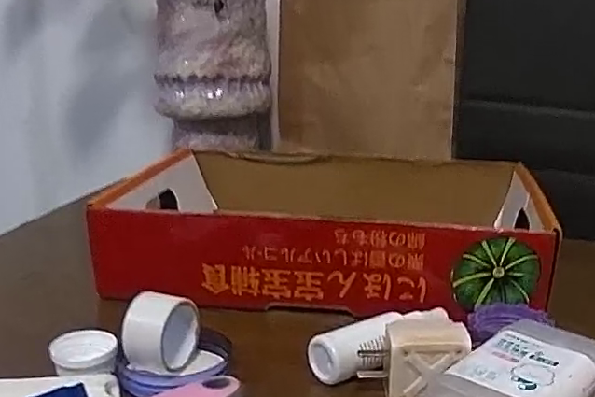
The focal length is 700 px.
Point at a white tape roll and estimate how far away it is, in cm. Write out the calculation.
Location: (159, 327)
Edges: (153, 371), (166, 294)
Size in the image = sqrt((166 - 153)**2 + (371 - 294)**2) = 78 px
Actual size ~ 4.4 cm
Depth = focal length * actual size / size in the image = 700 * 4.4 / 78 = 39.5 cm
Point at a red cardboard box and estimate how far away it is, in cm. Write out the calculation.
Location: (227, 230)
Edges: (87, 226), (559, 243)
Size in the image = sqrt((559 - 87)**2 + (243 - 226)**2) = 472 px
Actual size ~ 32.9 cm
Depth = focal length * actual size / size in the image = 700 * 32.9 / 472 = 48.8 cm
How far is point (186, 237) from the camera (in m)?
0.470
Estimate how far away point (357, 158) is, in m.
0.671
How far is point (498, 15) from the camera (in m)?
0.639
